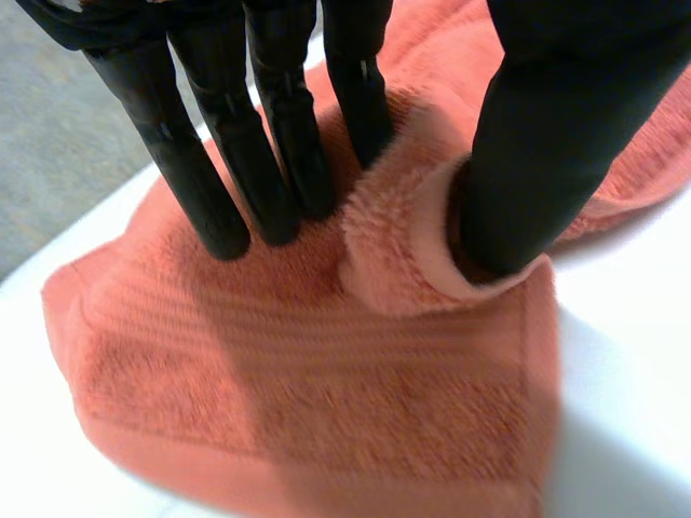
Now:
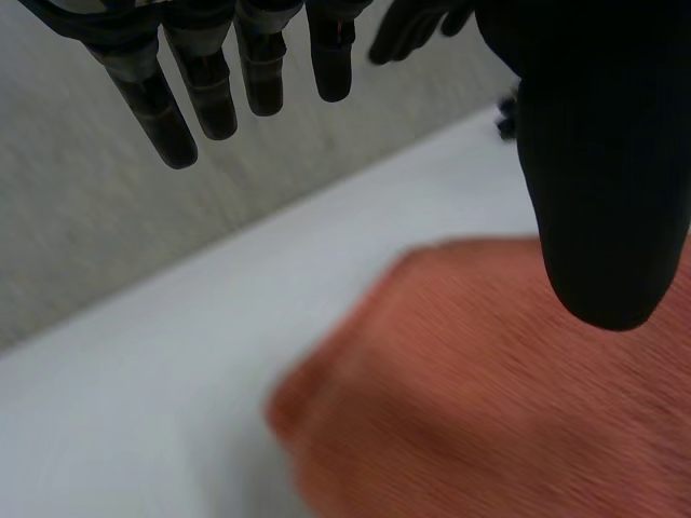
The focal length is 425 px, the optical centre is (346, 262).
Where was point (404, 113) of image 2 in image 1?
out of view
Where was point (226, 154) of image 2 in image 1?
out of view
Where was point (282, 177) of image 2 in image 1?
out of view
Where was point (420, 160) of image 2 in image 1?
out of view
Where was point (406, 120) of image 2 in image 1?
out of view
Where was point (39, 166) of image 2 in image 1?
out of view
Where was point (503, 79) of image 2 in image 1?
out of view
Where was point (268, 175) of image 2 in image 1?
out of view
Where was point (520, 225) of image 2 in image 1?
out of view
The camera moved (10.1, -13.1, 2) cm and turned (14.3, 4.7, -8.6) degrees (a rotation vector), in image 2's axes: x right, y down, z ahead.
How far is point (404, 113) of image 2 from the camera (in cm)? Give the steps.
Same point in image 1: out of view, so can't triangulate
Depth: about 80.9 cm
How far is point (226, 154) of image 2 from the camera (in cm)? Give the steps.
Same point in image 1: out of view, so can't triangulate
Depth: about 65.1 cm
